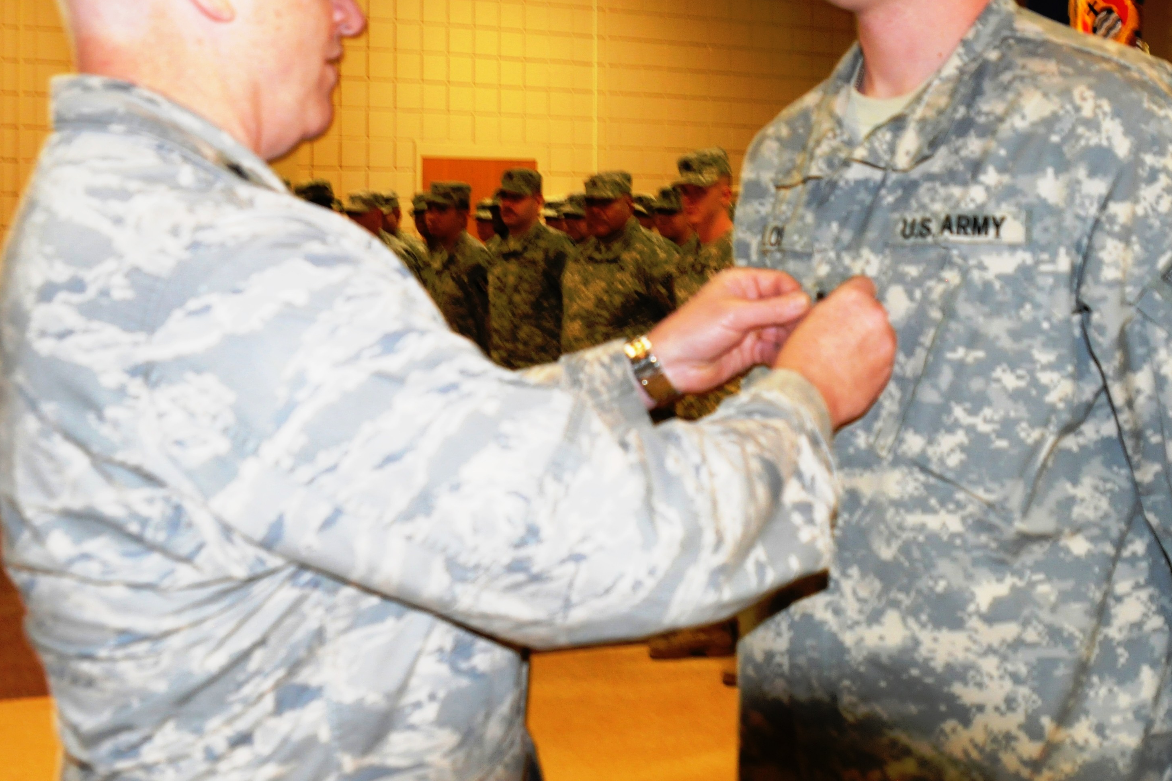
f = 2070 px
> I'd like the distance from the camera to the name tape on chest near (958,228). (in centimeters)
approximately 165.7 centimeters
